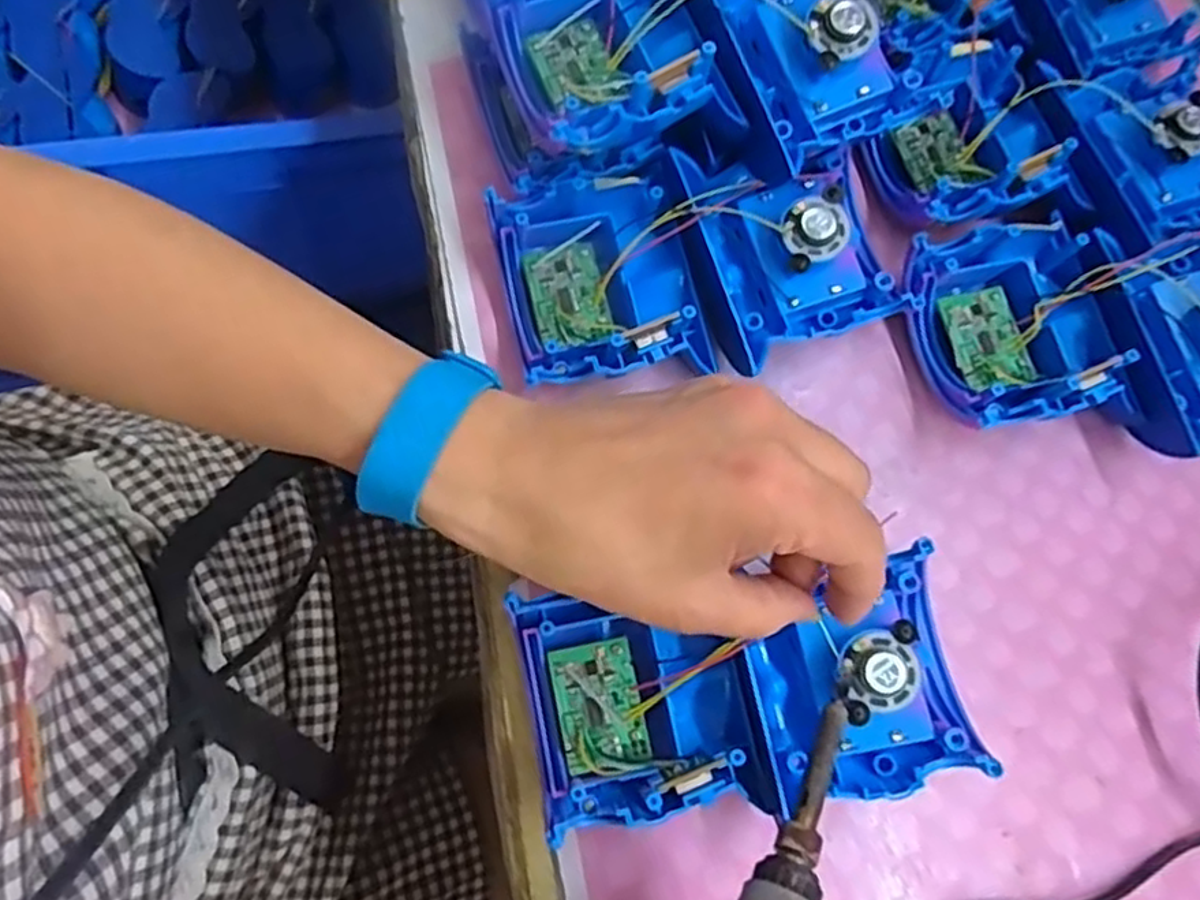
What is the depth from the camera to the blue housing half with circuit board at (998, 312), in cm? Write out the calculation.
Edge pixels: (911, 348), (1135, 349)
Real span across the view: about 9.4 cm
Apparent span = sqrt((1135 - 911)^2 + (349 - 348)^2) = 224 px
Focal length: about 830 px
Depth = focal length * real span / apparent span = 830 * 9.4 / 224 = 34.8 cm
